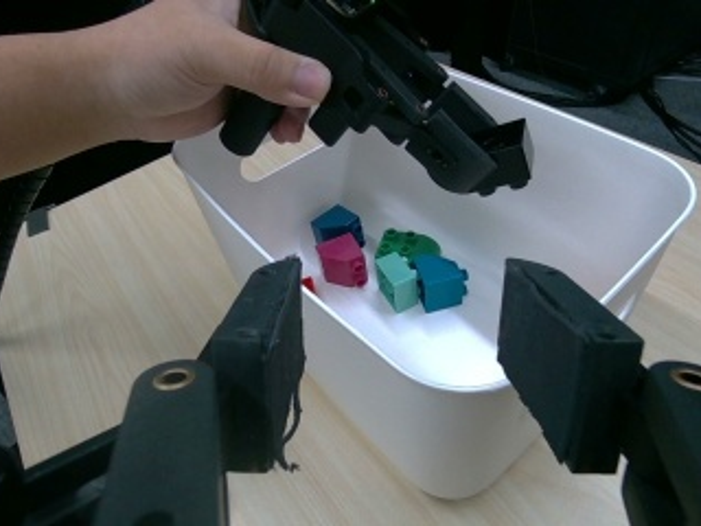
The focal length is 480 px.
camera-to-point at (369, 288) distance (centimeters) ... 38.4
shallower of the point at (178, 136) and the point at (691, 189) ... point at (691, 189)
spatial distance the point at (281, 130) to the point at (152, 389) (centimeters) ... 21.3
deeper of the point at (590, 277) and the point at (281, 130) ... point at (590, 277)
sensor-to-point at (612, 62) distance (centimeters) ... 157.8
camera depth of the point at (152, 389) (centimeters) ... 6.5
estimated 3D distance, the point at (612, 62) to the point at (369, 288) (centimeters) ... 163.4
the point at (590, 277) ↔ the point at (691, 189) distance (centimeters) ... 9.8
